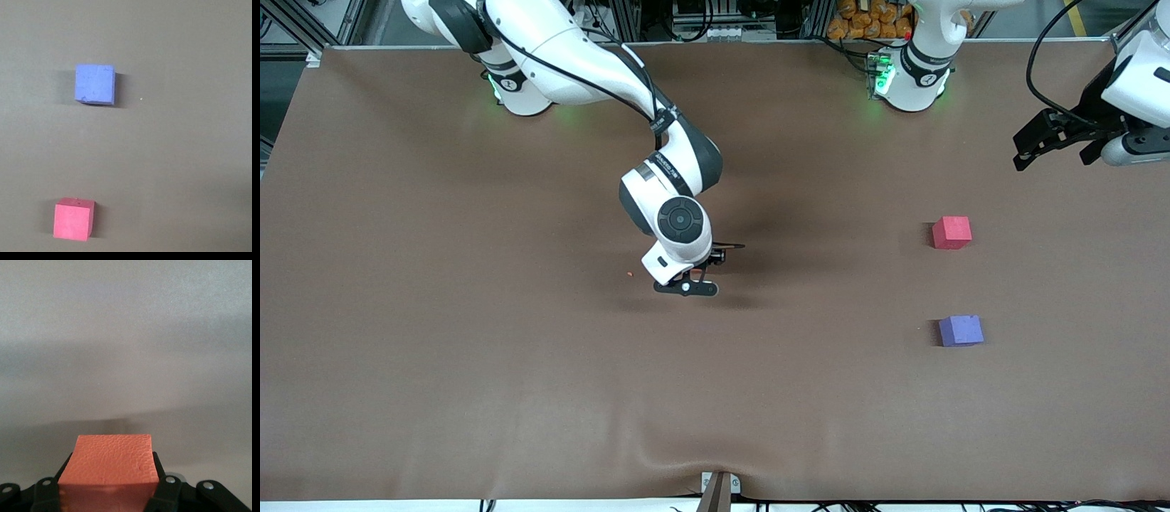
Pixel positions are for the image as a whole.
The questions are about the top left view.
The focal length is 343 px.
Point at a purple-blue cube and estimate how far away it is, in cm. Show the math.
Location: (96, 85)
Endpoints: (74, 83), (115, 85)
Apparent span = sqrt((115 - 74)^2 + (85 - 83)^2) = 41 px
Actual span: about 6.8 cm
Distance = focal length * actual span / apparent span = 343 * 6.8 / 41 = 56.9 cm
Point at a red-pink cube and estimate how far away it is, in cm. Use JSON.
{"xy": [75, 220], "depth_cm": 58.7}
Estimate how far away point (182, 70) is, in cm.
61.1
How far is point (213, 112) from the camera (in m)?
0.618
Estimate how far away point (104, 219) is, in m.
0.646
